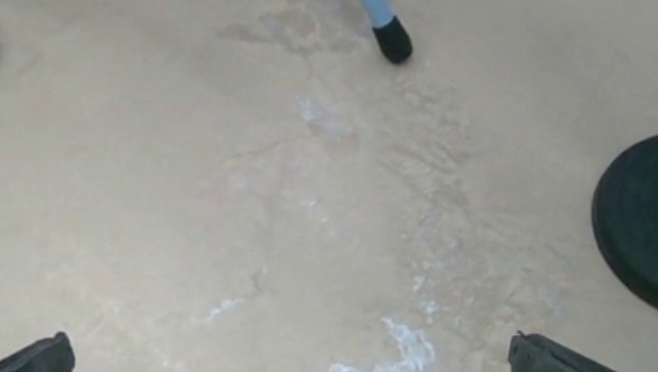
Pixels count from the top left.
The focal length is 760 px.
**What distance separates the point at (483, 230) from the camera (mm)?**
The point at (483, 230) sits about 423 mm away.

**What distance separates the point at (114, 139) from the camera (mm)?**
The point at (114, 139) sits about 464 mm away.

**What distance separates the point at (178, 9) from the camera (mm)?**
The point at (178, 9) sits about 512 mm away.

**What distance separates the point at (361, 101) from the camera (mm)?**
The point at (361, 101) sits about 468 mm away.

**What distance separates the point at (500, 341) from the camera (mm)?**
The point at (500, 341) sits about 393 mm away.

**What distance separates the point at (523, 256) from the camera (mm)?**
The point at (523, 256) sits about 414 mm away.

